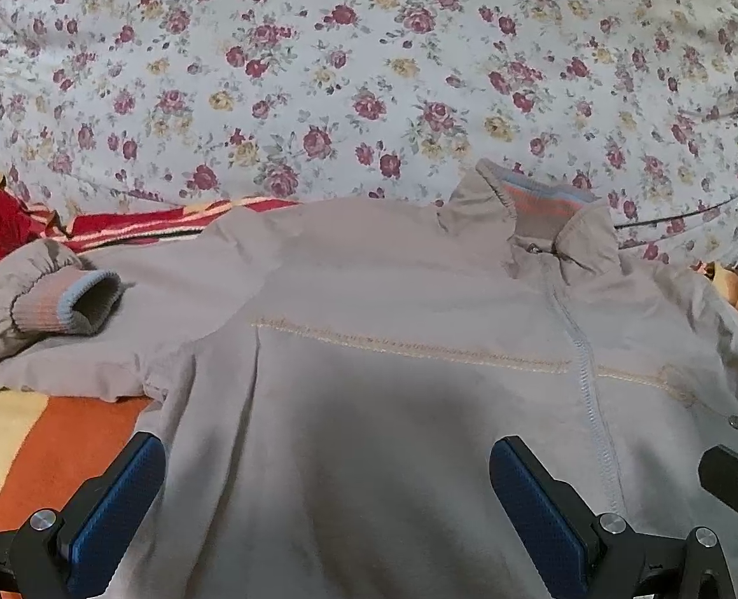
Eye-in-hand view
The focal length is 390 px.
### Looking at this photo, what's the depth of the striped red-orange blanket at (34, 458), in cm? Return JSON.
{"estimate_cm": 13.7}

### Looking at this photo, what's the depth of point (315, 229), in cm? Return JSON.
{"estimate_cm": 30.6}

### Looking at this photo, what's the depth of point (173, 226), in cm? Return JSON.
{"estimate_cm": 32.5}

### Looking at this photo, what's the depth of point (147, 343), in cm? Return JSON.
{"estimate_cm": 18.8}

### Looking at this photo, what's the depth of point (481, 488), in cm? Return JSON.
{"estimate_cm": 14.8}

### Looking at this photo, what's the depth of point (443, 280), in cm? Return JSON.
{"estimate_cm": 27.6}

